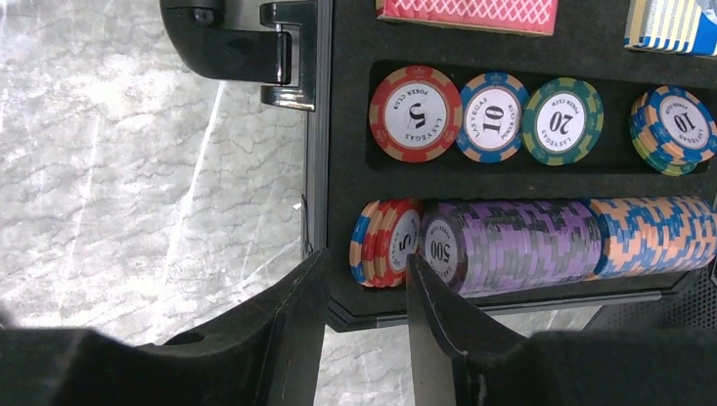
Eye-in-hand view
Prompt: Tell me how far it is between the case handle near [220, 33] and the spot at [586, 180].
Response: ~16.1cm

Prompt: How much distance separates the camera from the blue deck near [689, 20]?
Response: ~16.2cm

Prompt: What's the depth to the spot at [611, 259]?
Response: ~17.6cm

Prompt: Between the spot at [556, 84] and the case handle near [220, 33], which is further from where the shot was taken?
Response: the spot at [556, 84]

